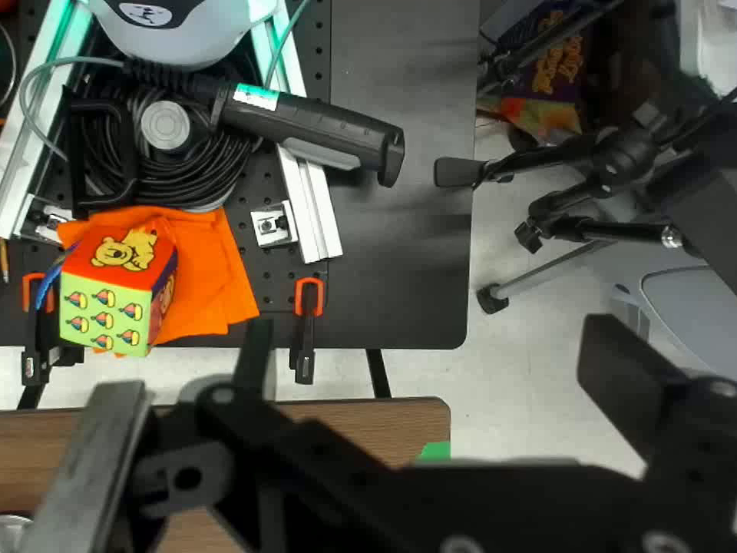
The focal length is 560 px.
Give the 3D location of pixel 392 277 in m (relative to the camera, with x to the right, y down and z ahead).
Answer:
(0.025, 0.001, 0.597)

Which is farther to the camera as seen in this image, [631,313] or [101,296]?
[631,313]

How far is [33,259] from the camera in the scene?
21.08 inches

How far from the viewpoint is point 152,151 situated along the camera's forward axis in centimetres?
53.1

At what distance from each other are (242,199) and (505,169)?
25.9 centimetres

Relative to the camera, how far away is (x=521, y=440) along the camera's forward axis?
4.516 feet

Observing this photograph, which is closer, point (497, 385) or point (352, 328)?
point (352, 328)

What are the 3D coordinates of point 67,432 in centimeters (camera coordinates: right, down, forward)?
(-32.5, 16.9, 58.8)

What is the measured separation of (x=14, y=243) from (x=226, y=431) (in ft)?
1.778

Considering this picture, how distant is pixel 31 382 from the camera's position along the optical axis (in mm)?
510

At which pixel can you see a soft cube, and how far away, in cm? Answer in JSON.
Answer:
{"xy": [118, 287], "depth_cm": 44.2}

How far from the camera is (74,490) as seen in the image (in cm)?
8.5

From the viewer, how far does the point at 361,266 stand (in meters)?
0.591

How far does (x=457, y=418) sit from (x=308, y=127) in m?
1.014

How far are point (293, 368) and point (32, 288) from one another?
26.6 centimetres

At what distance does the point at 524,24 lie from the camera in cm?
76.0

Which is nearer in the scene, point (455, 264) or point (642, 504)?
point (642, 504)

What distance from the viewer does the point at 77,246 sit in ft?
1.536
